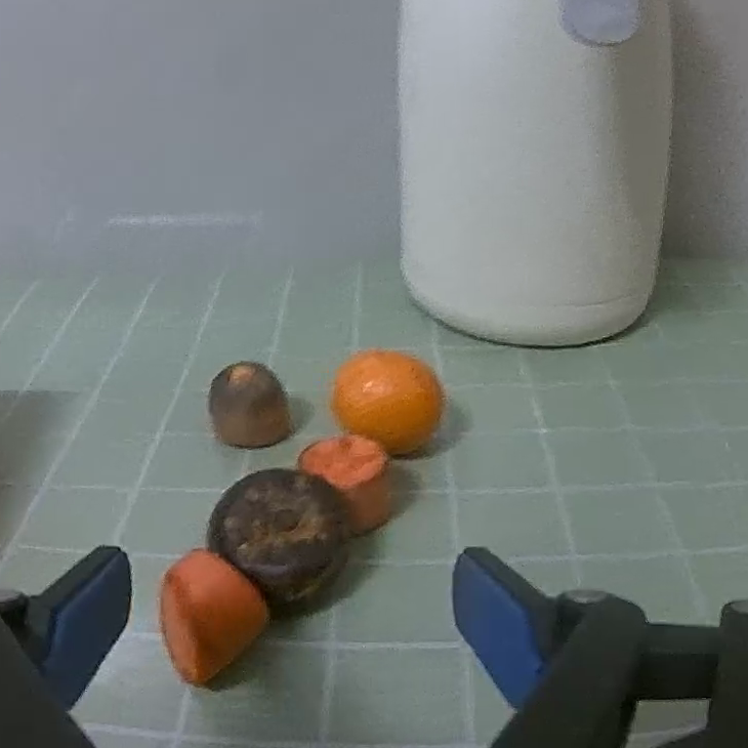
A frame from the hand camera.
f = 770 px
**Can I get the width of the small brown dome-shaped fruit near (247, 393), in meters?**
About 0.030 meters

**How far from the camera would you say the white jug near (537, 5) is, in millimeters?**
About 261 millimeters

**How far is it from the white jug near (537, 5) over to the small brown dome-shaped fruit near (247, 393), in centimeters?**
About 18.9 centimeters

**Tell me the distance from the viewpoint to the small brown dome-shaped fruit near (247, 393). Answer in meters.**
About 0.282 meters

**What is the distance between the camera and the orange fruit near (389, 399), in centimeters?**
About 26.2 centimeters

